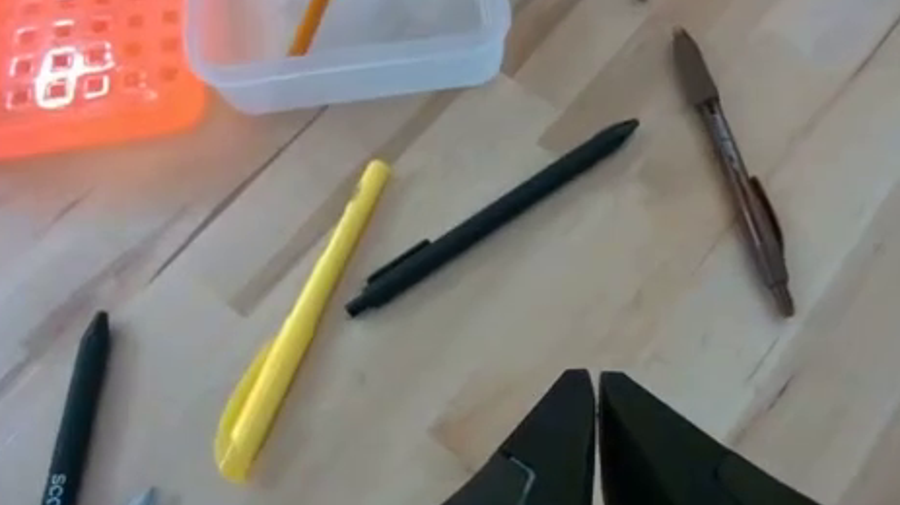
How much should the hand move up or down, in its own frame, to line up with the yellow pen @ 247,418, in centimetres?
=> 6.8 centimetres down.
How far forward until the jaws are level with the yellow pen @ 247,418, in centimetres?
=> 10.1 centimetres.
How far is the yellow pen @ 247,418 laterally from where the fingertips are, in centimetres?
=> 11.6 centimetres left.
